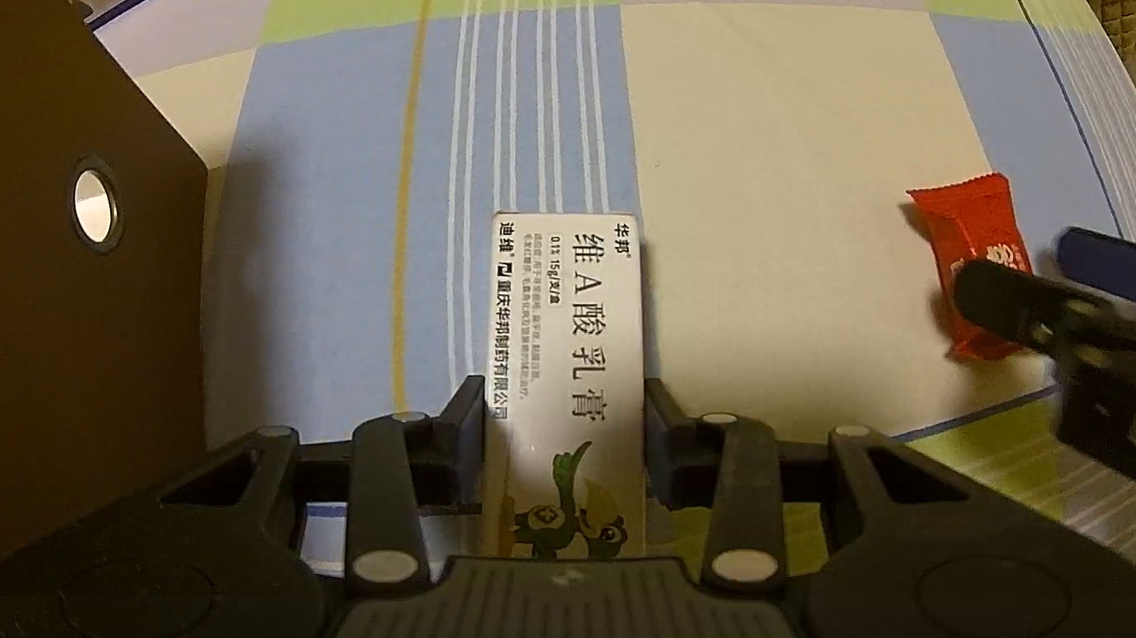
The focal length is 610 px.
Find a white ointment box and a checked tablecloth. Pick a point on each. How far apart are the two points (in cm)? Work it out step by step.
White ointment box: at (572, 329), depth ≈ 14.6 cm
Checked tablecloth: at (787, 116), depth ≈ 20.7 cm
Difference across the image ≈ 10.2 cm
Depth difference = 20.7 - 14.6 = 6.1 cm
Total distance = sqrt(difference across the image^2 + depth difference^2) = sqrt(10.2^2 + 6.1^2) = 11.9 cm
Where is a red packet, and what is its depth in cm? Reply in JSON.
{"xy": [968, 238], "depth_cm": 16.6}
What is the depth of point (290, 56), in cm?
21.5
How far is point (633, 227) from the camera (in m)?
0.156
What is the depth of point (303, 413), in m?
0.166
